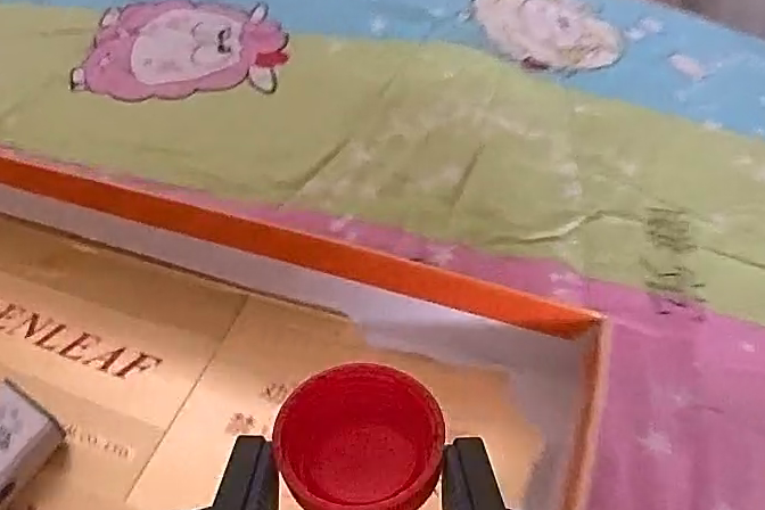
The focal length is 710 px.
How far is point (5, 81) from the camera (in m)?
0.329
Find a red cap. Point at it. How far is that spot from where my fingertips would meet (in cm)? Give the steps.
Where the fingertips would meet: pixel (371, 469), depth ≈ 12.9 cm
Red cap: pixel (362, 433), depth ≈ 12.7 cm
Ahead = object depth - fingertip depth = 12.7 - 12.9 = -0.2 cm
Right of the fingertips ≈ -0.2 cm
Down from the fingertips ≈ -0.7 cm
Straight-line distance = sqrt(ahead^2 + right^2 + down^2) = sqrt((-0.2)^2 + (-0.2)^2 + (-0.7)^2) = 0.8 cm
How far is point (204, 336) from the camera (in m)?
0.220
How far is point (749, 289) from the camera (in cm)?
24.5
